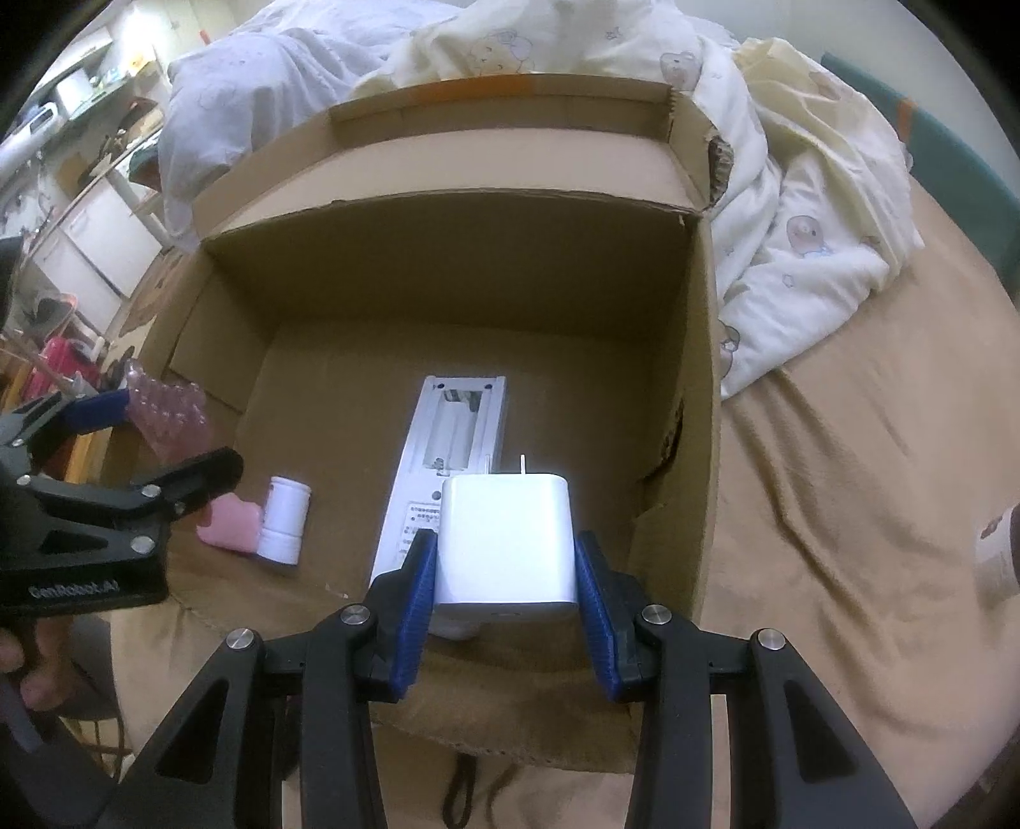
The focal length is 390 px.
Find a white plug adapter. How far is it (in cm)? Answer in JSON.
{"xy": [508, 530], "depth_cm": 10.9}
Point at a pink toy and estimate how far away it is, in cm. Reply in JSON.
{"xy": [235, 522], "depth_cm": 19.5}
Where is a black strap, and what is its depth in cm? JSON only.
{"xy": [465, 772], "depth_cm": 14.1}
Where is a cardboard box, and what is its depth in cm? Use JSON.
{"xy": [515, 226], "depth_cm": 14.4}
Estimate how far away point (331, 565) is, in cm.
19.4
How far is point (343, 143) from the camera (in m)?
0.252
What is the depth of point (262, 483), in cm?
21.9
